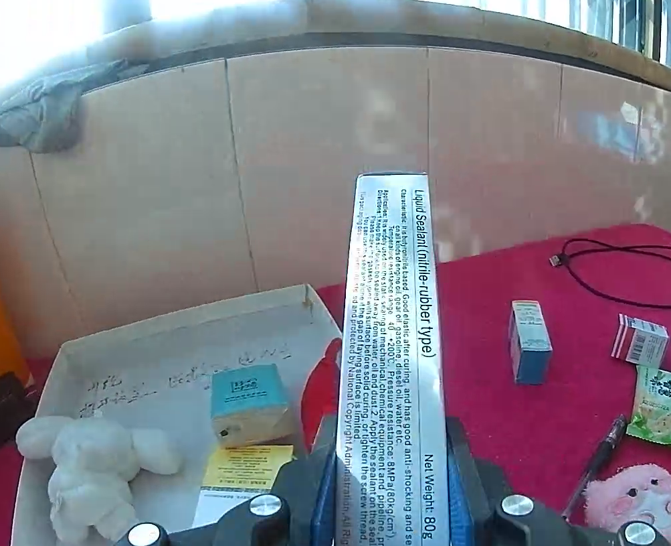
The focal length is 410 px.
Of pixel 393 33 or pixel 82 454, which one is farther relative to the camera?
pixel 393 33

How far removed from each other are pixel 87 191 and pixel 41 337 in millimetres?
170

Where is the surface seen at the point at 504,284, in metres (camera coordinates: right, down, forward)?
(0.186, 0.010, 0.428)

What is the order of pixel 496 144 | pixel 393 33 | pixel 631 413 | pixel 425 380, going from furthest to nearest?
pixel 496 144 → pixel 393 33 → pixel 631 413 → pixel 425 380

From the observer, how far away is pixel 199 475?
244mm

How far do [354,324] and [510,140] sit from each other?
0.418 metres

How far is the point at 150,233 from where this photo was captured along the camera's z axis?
14.48 inches

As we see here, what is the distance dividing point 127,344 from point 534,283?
427 mm

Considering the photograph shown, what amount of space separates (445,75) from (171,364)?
0.391m

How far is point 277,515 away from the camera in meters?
0.073

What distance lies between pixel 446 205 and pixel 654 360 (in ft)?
0.915

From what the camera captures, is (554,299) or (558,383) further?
(554,299)

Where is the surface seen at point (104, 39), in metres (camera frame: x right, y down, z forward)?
(-0.226, -0.226, 0.302)

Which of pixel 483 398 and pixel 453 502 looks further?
pixel 483 398

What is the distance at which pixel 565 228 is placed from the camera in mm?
530

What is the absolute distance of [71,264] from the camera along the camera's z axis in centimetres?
35.0

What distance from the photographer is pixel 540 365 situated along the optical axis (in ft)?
0.921

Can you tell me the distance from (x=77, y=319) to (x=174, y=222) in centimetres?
15.0

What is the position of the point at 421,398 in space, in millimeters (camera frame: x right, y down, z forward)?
(22, 33, 103)

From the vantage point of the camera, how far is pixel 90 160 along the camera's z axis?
0.321 metres

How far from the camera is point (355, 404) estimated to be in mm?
105

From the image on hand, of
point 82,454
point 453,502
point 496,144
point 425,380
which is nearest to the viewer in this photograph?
point 453,502

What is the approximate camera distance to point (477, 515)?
0.229 ft
